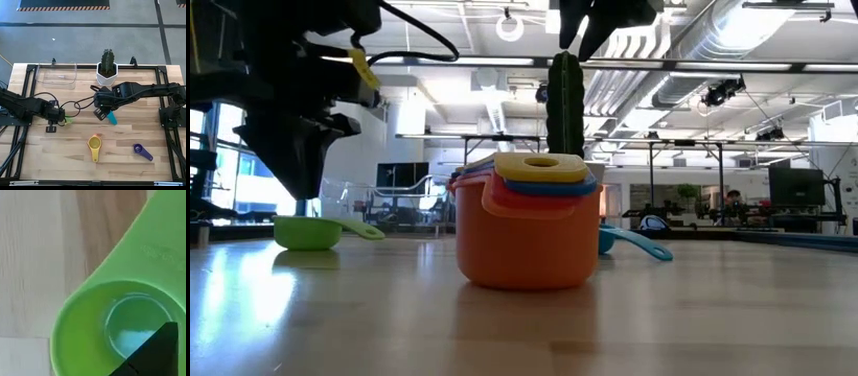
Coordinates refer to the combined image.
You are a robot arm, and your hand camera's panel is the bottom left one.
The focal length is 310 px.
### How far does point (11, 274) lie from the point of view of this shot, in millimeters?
185

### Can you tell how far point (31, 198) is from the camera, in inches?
6.9

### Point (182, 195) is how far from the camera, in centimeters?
12.3

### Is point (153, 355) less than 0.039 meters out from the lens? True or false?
False.

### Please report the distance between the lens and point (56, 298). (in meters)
0.178

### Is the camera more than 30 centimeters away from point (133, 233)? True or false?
False.

